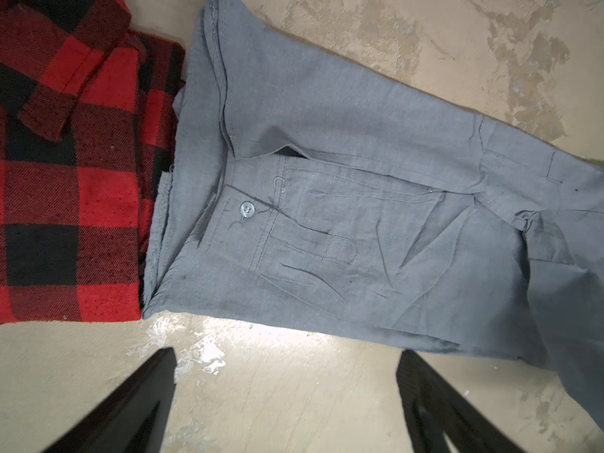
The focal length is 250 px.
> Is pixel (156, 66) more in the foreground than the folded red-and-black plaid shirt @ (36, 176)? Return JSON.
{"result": false}
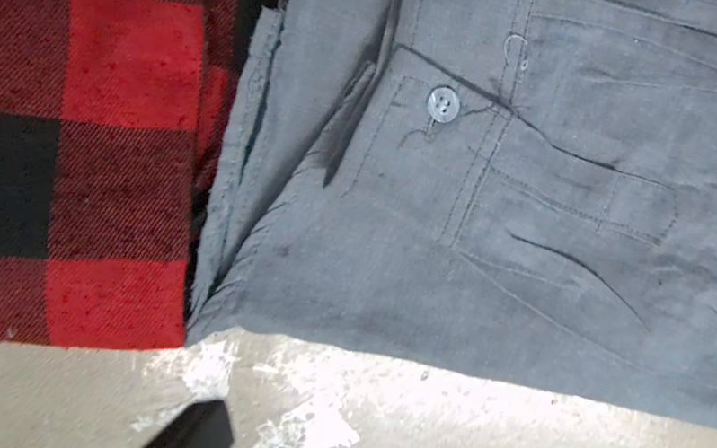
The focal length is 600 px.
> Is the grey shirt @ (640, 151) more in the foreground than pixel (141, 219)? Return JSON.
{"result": false}
